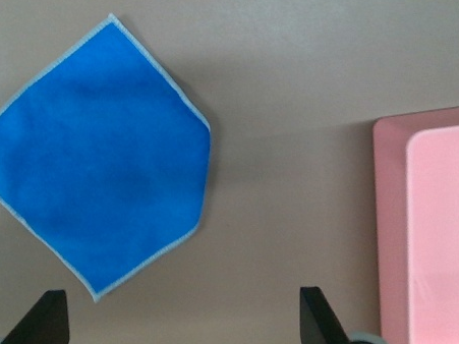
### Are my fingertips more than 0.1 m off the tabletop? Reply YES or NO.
YES

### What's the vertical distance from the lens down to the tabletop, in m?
0.406

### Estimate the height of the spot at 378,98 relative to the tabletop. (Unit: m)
0.000

